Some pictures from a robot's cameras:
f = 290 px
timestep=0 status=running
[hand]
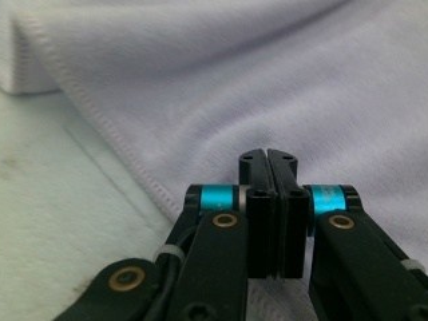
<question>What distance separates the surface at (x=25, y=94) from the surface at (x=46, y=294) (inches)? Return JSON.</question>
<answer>{"estimate_in": 3.8}</answer>
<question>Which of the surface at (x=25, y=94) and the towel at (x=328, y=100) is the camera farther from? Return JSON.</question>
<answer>{"estimate": "surface at (x=25, y=94)"}</answer>
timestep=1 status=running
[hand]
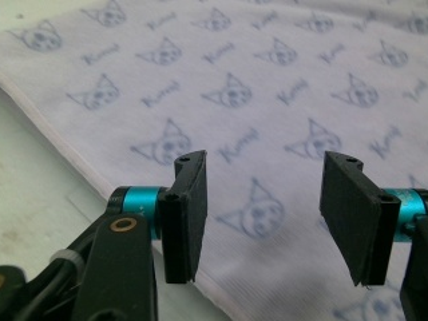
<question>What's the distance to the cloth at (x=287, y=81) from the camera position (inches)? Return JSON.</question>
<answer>{"estimate_in": 7.7}</answer>
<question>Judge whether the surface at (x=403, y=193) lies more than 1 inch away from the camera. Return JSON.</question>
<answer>{"estimate": true}</answer>
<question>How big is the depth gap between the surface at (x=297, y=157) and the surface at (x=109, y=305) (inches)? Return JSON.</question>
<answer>{"estimate_in": 4.4}</answer>
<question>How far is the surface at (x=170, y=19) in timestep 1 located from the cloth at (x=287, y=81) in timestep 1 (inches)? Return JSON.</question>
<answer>{"estimate_in": 4.4}</answer>
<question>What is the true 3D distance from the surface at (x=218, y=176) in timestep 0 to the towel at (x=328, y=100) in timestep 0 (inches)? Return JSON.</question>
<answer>{"estimate_in": 2.3}</answer>
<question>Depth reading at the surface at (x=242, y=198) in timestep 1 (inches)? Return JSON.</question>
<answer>{"estimate_in": 5.7}</answer>
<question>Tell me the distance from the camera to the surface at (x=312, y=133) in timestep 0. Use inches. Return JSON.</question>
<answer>{"estimate_in": 4.4}</answer>
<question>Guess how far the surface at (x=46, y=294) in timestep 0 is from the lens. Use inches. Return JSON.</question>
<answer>{"estimate_in": 4.3}</answer>
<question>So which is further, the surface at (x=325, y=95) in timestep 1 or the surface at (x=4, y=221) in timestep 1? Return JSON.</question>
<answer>{"estimate": "surface at (x=325, y=95) in timestep 1"}</answer>
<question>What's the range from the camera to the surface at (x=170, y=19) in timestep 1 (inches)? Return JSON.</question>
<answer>{"estimate_in": 9.3}</answer>
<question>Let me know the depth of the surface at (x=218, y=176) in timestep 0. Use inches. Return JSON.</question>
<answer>{"estimate_in": 4.1}</answer>
